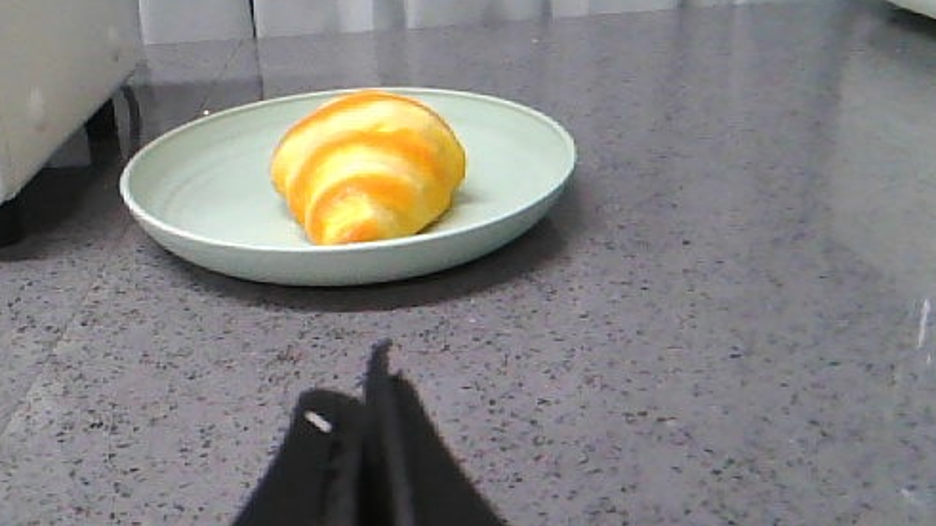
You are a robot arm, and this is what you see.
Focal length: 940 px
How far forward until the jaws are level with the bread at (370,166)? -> The remaining forward travel before the fingers are even with the bread at (370,166) is 0.249 metres.
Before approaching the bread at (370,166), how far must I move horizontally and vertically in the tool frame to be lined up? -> Aligning the claw with the bread at (370,166) in the gripper's frame takes 0.007 metres to the right and 0.045 metres down.
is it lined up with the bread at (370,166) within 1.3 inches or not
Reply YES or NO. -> NO
